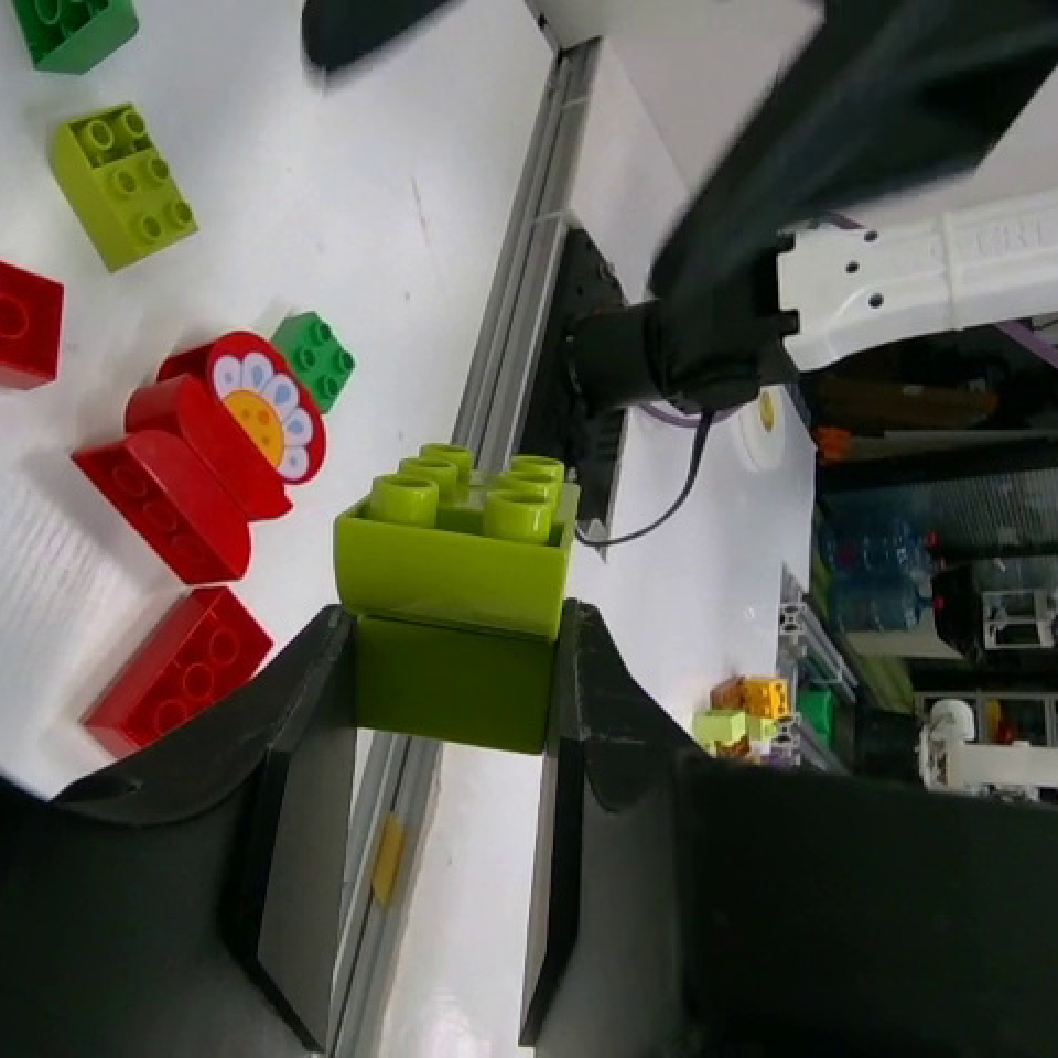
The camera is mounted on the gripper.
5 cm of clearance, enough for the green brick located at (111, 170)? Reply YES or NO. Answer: YES
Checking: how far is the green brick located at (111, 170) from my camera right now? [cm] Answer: 29.1
